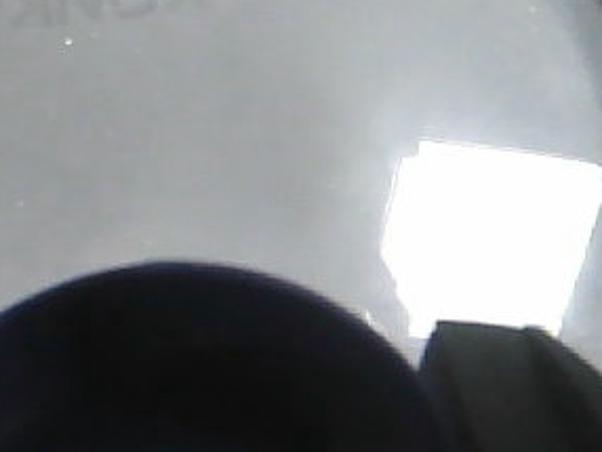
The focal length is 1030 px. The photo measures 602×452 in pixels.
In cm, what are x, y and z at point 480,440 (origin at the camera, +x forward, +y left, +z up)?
(9.6, -1.5, -1.9)

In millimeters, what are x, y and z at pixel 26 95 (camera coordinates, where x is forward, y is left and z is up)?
(146, 40, 19)

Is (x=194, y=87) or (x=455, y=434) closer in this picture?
(x=455, y=434)

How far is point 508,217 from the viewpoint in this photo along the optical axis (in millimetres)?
166

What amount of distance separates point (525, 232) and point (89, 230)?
6.8 cm

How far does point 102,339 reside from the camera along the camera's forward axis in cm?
9.6

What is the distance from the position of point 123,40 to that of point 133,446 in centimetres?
6.7

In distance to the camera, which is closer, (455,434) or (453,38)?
(455,434)

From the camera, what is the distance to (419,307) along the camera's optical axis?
16.9cm

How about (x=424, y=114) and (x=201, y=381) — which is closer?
(x=201, y=381)

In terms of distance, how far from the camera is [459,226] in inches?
6.51

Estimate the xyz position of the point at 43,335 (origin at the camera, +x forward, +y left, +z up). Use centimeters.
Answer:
(9.4, 2.4, -1.0)

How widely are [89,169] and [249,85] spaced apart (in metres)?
0.03

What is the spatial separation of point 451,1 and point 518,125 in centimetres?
2.2

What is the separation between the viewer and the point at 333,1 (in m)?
0.15

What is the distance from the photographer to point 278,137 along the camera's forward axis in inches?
6.10

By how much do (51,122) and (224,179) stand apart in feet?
0.09

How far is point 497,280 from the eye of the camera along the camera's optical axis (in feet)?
0.56

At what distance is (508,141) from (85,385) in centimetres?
8.7

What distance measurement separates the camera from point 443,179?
162 mm

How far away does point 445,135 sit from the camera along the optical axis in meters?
0.16
